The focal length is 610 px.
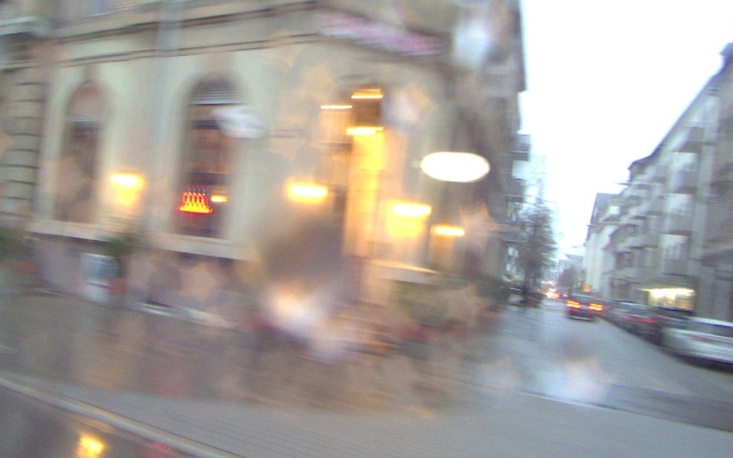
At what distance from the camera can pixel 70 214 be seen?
15.5 meters

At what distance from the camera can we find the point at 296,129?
11.7 m

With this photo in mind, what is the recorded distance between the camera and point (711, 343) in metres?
19.4

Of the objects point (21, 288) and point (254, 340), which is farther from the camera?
point (21, 288)

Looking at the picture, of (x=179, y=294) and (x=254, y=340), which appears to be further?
(x=179, y=294)

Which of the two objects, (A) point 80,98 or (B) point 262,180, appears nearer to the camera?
(B) point 262,180

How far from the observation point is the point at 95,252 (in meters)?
13.9

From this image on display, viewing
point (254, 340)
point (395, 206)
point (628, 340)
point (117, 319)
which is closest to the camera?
point (254, 340)

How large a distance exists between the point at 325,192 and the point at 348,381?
6060 mm

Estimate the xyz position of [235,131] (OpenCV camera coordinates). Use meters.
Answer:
(-2.51, -1.78, 11.49)

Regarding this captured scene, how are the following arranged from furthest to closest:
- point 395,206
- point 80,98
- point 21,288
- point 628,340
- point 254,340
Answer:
point 628,340
point 80,98
point 21,288
point 395,206
point 254,340

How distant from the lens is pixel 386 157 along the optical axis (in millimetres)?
12839

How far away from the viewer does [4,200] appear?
17.9 metres

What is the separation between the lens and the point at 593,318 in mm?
41055

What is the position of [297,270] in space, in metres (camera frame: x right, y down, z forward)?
(-1.27, 0.73, 10.95)

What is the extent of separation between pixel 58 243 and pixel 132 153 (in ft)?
10.9

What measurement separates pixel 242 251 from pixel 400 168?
11.6 feet

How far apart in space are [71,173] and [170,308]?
4.86 meters

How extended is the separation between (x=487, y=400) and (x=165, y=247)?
7.46m

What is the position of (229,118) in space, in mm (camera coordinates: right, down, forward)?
(-2585, -1989, 11285)

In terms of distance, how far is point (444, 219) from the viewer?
1646 centimetres

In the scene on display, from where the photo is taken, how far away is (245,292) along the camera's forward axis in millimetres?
11607

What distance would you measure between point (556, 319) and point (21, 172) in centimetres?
3113
